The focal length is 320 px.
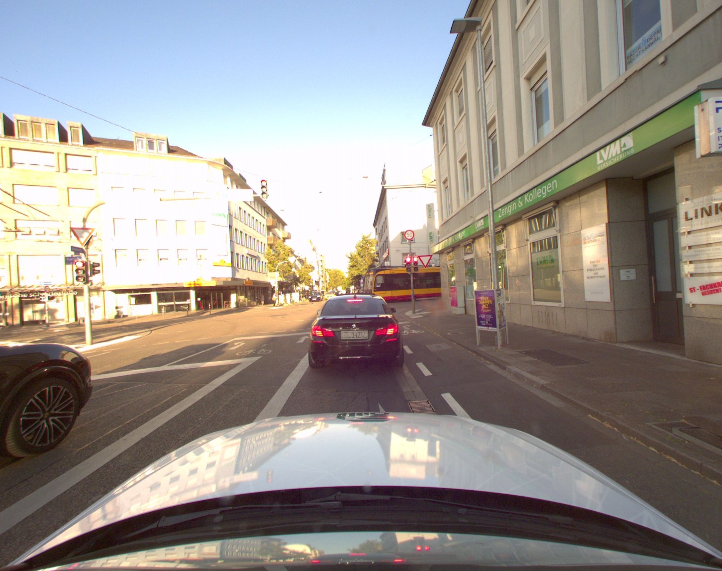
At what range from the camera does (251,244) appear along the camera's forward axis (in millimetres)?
45650

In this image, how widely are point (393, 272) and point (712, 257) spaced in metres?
26.3

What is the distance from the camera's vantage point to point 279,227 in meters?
64.2

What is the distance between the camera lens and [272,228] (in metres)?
56.3

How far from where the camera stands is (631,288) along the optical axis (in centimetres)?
645

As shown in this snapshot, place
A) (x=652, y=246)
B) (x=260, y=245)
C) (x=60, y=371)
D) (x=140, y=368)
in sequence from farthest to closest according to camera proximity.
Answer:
(x=260, y=245)
(x=140, y=368)
(x=652, y=246)
(x=60, y=371)

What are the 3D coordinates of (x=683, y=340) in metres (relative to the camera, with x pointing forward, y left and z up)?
(5.05, -5.01, -0.85)

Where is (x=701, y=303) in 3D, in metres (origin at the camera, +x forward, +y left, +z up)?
(4.79, -5.02, -0.26)

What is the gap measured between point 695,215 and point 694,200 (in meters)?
0.23

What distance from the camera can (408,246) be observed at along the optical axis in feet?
154

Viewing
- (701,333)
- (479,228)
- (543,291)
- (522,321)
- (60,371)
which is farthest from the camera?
(479,228)

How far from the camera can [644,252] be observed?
6.45 meters

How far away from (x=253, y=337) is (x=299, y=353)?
390 cm

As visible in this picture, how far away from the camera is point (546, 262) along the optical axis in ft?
28.4

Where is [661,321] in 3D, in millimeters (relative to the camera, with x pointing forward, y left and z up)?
(6219, -5765, -674)

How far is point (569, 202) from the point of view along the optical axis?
756cm

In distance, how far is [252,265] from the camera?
45565 mm

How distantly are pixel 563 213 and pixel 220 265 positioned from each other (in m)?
34.6

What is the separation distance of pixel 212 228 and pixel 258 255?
44.2 ft

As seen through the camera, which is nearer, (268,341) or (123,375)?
(123,375)

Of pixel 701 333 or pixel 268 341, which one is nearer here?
pixel 701 333

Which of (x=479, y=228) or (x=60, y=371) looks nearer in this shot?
(x=60, y=371)

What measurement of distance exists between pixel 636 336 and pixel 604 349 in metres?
1.04
